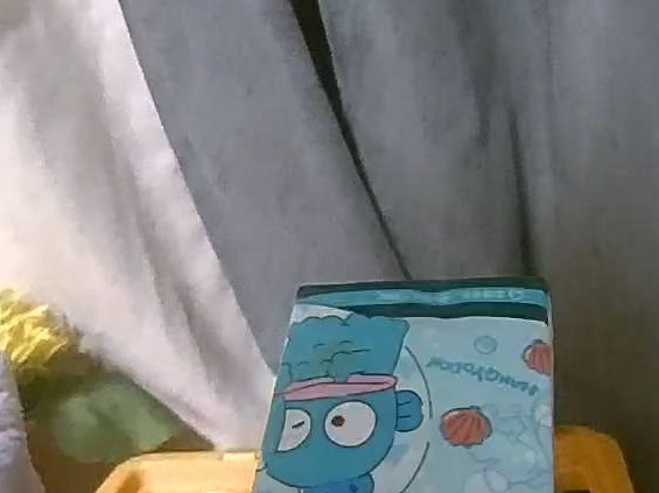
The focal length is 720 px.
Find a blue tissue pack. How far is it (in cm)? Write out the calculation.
Pixel: (406, 460)
Endpoints: (254, 477), (554, 477)
Size in pixels = 554 - 254 = 300 px
Real size ≈ 4.7 cm
Distance from the camera = focal length × real size / size in pixels = 720 × 4.7 / 300 = 11.3 cm
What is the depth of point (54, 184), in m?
0.400
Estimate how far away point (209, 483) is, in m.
0.402
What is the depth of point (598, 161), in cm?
32.4
